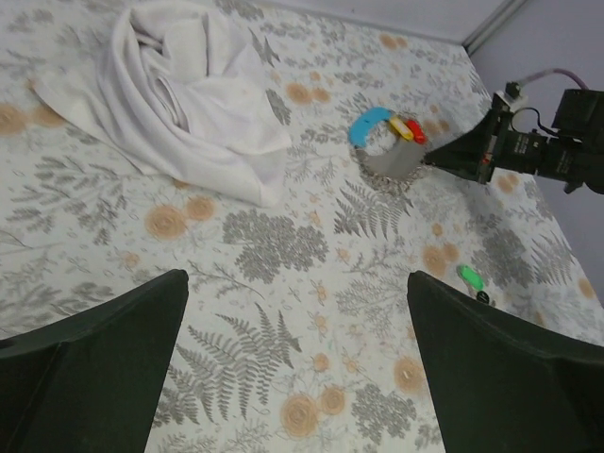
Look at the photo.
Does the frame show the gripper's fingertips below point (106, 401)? No.
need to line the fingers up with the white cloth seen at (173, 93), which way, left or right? Left, that's it.
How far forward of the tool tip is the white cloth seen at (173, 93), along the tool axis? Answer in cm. 25.4 cm from the fingertips.
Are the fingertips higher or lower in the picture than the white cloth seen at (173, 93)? The fingertips are lower in the picture.
